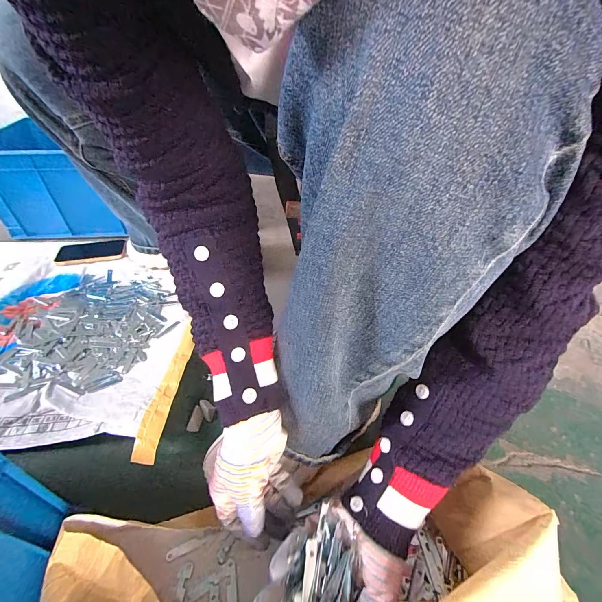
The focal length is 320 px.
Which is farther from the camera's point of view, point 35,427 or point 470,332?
point 35,427

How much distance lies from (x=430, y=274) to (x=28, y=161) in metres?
0.885

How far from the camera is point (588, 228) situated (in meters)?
0.153

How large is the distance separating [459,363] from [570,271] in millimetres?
96

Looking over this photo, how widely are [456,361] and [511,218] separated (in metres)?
0.138

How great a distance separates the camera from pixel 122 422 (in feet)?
1.391

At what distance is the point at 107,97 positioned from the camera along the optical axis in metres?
0.191

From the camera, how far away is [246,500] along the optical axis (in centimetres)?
26.3

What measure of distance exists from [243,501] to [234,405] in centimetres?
8.4

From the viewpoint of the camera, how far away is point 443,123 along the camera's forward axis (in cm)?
10.7

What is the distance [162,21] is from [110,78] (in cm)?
4.6

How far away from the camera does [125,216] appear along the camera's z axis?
54.4 cm

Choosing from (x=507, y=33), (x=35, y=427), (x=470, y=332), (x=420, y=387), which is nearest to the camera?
(x=507, y=33)

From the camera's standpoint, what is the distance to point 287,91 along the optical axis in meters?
0.156

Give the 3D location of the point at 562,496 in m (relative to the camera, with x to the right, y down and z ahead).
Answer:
(0.322, 0.240, 0.391)

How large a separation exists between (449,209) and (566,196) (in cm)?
6.4

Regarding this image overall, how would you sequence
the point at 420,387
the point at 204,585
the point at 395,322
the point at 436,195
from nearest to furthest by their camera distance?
the point at 436,195 < the point at 395,322 < the point at 420,387 < the point at 204,585

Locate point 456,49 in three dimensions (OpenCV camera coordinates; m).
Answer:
(0.047, -0.077, 0.097)

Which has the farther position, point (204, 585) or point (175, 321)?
point (175, 321)

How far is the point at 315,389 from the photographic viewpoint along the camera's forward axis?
23.2 centimetres

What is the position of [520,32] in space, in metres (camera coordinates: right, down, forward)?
(0.065, -0.080, 0.095)

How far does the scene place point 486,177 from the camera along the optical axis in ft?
0.383

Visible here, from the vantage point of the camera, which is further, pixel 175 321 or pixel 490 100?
pixel 175 321
